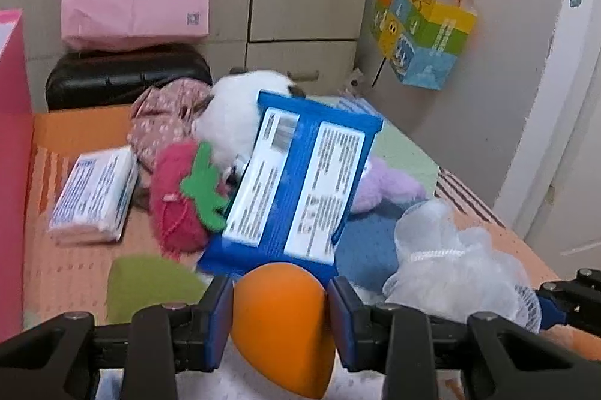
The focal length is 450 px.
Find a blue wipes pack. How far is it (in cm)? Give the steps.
Position in the image: (302, 178)
Edge pixels: (241, 179), (349, 211)
Size in the image = sqrt((349 - 241)^2 + (211 - 179)^2) = 113 px
Real size: about 6.6 cm
Depth = focal length * real size / size in the image = 450 * 6.6 / 113 = 26.3 cm
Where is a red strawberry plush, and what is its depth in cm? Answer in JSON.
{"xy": [182, 196], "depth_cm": 24.7}
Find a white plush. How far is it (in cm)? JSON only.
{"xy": [236, 100], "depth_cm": 30.3}
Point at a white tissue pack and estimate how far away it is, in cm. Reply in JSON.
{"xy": [95, 196], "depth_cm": 25.5}
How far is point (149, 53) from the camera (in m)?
0.90
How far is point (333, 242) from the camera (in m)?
0.25
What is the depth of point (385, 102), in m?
1.18
